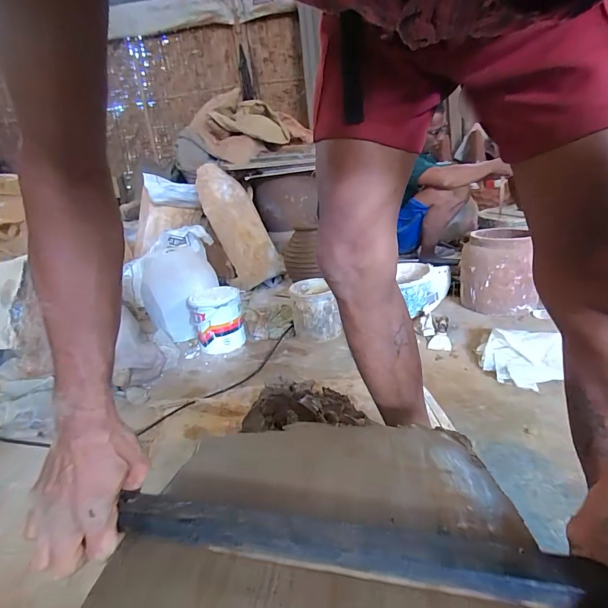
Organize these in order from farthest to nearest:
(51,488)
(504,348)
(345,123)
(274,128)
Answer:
(274,128)
(504,348)
(345,123)
(51,488)

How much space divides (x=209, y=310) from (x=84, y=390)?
854mm

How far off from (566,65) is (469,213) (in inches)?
75.27

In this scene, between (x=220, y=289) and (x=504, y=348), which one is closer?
(x=504, y=348)

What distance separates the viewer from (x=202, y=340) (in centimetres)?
124.4

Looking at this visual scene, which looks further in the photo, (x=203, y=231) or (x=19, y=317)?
(x=203, y=231)

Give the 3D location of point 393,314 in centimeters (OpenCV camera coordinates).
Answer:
(12.8, 1.5, 50.8)

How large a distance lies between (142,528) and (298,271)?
50.43 inches

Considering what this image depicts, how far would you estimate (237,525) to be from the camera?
315 mm

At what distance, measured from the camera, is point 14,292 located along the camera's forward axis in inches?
41.22

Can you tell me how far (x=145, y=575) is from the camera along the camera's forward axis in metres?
0.300

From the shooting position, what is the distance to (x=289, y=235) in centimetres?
207.9

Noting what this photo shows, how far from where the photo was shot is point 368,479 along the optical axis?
0.389 m

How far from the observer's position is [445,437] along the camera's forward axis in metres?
0.435

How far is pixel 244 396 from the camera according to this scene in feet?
3.254

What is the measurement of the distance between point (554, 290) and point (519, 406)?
1.850ft

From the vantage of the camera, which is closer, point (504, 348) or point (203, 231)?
point (504, 348)

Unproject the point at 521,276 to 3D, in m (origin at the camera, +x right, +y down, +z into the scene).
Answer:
(0.740, -0.093, 1.203)

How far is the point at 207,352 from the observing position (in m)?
1.202

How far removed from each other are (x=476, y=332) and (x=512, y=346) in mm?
148

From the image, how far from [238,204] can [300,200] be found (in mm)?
393

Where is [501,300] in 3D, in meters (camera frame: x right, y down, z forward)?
(0.698, -0.011, 1.254)

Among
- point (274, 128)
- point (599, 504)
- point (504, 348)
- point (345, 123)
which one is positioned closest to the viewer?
point (599, 504)
